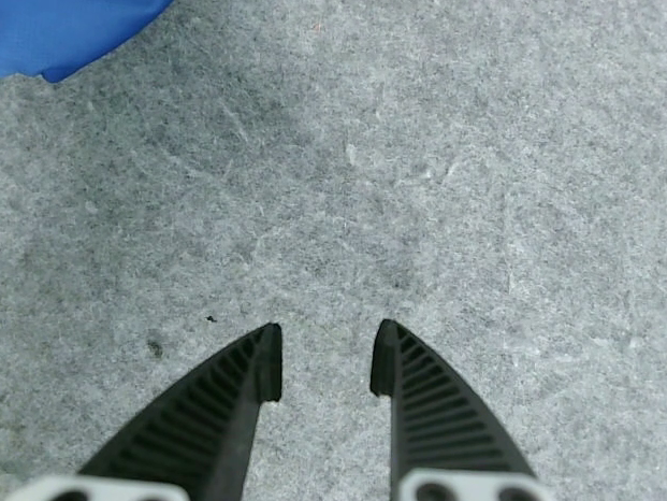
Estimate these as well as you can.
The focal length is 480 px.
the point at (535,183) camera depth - 9.4 in
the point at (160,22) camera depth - 8.9 in
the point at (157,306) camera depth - 8.5 in
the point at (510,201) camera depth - 9.3 in
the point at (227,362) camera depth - 4.4 in
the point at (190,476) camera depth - 3.2 in
